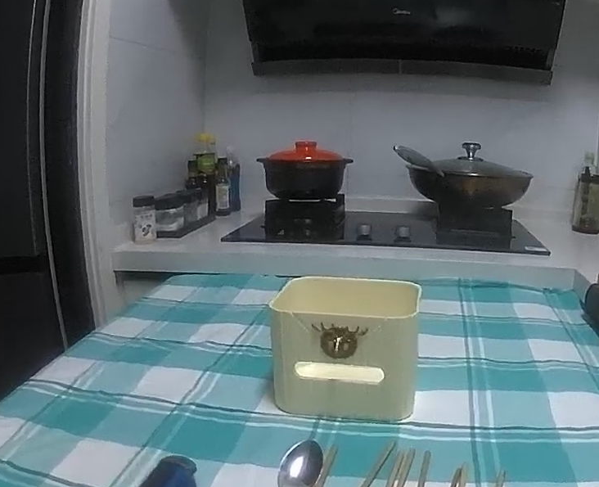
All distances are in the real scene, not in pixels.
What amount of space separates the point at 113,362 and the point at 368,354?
392 millimetres

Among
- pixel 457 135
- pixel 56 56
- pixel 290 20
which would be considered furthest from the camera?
pixel 457 135

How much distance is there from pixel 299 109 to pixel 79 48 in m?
0.755

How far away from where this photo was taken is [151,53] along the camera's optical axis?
124.6cm

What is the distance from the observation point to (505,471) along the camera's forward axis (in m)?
0.412

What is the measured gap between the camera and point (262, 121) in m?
1.592

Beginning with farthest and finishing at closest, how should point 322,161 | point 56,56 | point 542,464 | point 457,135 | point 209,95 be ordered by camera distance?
point 209,95
point 457,135
point 322,161
point 56,56
point 542,464

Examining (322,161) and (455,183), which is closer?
(455,183)

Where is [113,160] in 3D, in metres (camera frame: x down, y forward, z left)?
(-0.202, 1.128, 0.445)

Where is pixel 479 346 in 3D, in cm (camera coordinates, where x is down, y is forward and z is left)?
(15.0, 69.5, -26.3)

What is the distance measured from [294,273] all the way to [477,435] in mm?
616

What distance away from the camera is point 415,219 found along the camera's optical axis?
138.7 centimetres

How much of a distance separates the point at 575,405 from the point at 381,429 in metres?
0.241

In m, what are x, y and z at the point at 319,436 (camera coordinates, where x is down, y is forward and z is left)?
(0.200, 0.498, -0.017)

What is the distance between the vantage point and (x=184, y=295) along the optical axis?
0.967m

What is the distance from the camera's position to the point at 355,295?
0.624m

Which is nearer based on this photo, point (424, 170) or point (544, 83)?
point (424, 170)

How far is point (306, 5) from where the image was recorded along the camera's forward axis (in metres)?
1.294

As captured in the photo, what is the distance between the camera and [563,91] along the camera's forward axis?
52.99 inches

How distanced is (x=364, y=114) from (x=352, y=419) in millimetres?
1159

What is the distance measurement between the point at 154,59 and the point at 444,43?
0.789 meters

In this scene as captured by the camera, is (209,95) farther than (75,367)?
Yes

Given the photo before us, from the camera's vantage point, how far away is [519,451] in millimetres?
441
